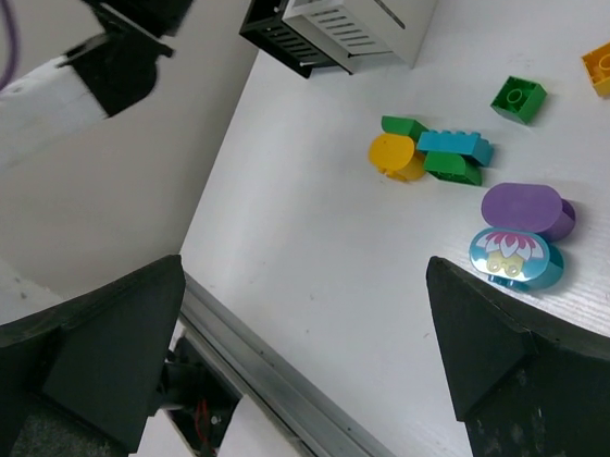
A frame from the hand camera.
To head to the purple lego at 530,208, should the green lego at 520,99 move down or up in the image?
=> Down.
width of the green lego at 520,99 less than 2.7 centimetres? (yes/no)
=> No.
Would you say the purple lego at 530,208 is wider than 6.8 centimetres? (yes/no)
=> No.
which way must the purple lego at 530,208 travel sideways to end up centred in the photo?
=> Left.
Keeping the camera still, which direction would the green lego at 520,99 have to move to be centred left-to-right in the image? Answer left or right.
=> Left.
